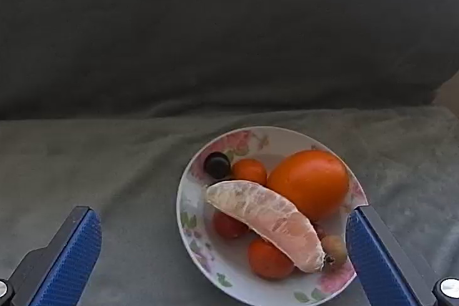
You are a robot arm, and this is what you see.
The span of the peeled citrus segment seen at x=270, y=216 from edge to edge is 4 cm.
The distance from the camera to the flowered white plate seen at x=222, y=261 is 30 cm.
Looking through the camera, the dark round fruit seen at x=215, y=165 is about 33 cm away.
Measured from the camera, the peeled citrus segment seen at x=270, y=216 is 29 cm away.
